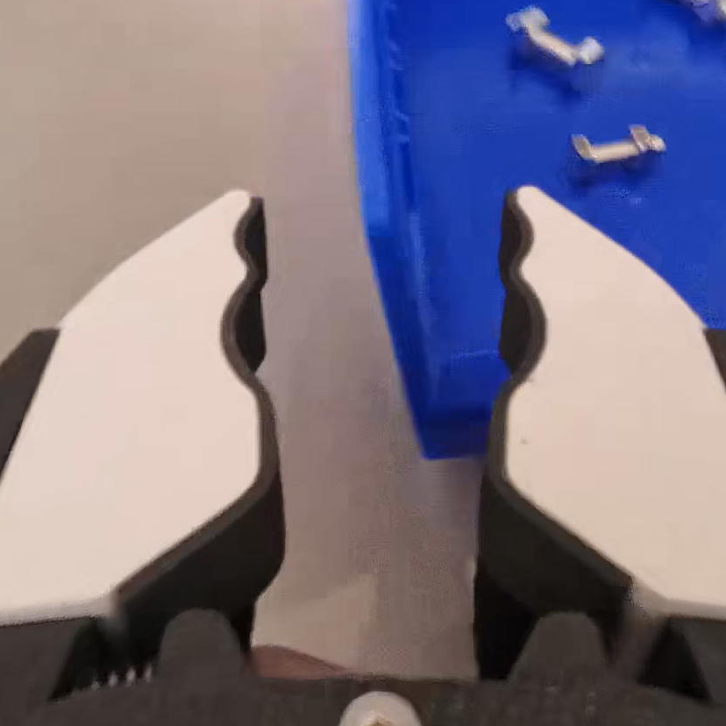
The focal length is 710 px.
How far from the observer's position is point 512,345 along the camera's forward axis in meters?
0.101

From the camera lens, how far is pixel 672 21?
25.7cm

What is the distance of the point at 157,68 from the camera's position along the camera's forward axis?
0.274m

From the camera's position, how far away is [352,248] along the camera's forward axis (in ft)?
0.746

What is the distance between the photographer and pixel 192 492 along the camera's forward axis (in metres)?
0.075

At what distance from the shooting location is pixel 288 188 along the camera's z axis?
0.241 metres
